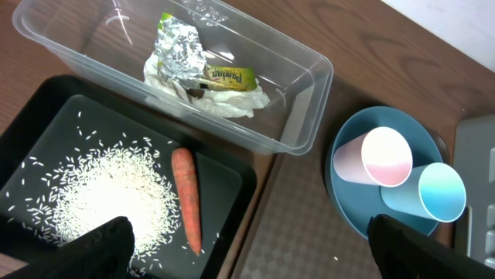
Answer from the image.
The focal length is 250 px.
Comparing the big round blue plate @ (x=360, y=204) with the small orange carrot, the object closer to the gripper's fingertips is the small orange carrot.
Side of the gripper the light blue plastic cup is on (as seen in the image): right
